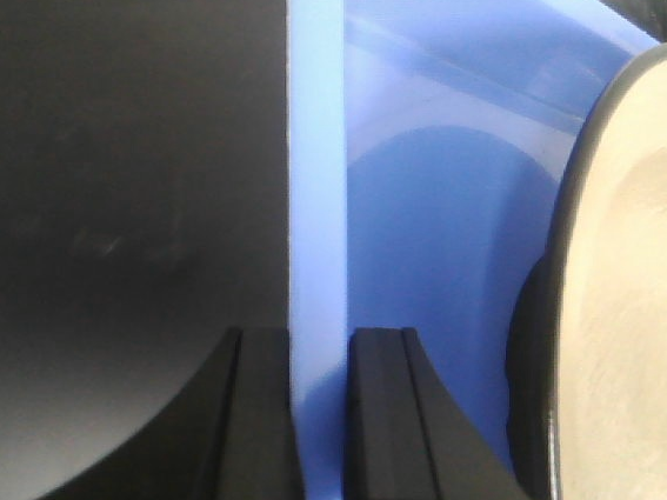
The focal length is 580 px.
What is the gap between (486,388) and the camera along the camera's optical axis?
0.218 meters

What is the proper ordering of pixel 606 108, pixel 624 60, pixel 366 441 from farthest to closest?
pixel 624 60 > pixel 606 108 > pixel 366 441

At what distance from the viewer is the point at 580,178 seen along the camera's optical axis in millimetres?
137

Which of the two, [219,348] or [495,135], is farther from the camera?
[495,135]

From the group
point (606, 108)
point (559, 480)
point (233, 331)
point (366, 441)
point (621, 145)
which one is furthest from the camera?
point (621, 145)

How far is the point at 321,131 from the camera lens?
0.368 ft

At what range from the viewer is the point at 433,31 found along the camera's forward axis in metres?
0.198

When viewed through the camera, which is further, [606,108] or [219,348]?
[606,108]

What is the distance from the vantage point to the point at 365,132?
210 mm

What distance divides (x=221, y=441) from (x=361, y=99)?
155 millimetres

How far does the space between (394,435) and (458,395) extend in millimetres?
141

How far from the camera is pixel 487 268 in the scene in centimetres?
22.6

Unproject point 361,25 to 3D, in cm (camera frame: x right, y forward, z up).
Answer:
(1.0, 19.9, 7.8)

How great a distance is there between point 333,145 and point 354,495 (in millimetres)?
63

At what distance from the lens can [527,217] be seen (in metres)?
0.237

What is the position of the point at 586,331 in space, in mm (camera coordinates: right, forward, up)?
(83, 195, -27)

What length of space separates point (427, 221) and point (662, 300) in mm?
96

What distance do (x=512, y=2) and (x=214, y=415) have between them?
15.4cm

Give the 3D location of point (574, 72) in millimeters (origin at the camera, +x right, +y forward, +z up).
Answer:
(90, 218, 67)

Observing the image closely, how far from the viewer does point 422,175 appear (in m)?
0.220

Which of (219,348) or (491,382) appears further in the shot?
(491,382)

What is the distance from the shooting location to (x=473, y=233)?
8.86 inches

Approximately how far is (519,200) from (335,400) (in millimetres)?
163
